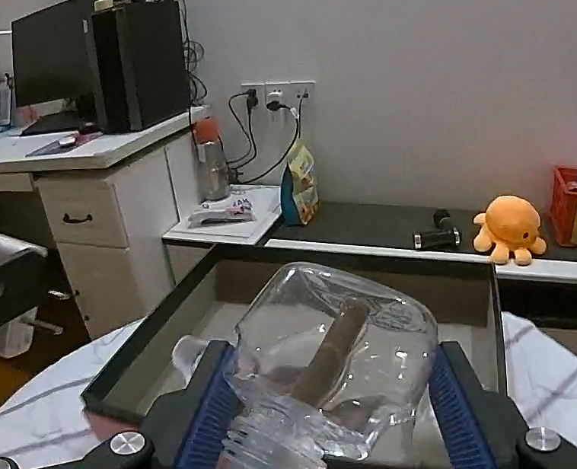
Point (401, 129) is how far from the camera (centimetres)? 133.2 cm
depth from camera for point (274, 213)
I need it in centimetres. 135.9 cm
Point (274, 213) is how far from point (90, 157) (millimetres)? 547 mm
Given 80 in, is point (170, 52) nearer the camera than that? yes
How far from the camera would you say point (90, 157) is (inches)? 42.5 in
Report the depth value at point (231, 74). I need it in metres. 1.446 m
